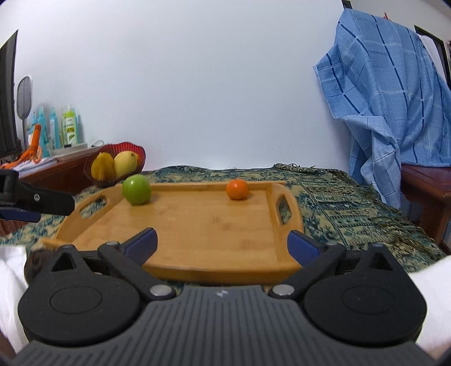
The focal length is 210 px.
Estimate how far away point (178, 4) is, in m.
0.635
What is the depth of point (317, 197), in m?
0.396
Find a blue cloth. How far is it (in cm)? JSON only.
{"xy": [379, 79], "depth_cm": 50.3}
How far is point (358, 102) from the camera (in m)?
0.590
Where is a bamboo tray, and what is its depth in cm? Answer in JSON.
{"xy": [213, 238], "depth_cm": 27.2}
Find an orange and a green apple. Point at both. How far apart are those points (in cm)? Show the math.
Orange: at (237, 189), depth: about 37.4 cm
Green apple: at (137, 191), depth: about 37.2 cm
Offset across the image: about 18.7 cm
Depth offset = 37.4 - 37.2 = 0.2 cm
Straight-line distance = sqrt(offset across the image^2 + depth offset^2) = sqrt(18.7^2 + 0.2^2) = 18.7 cm
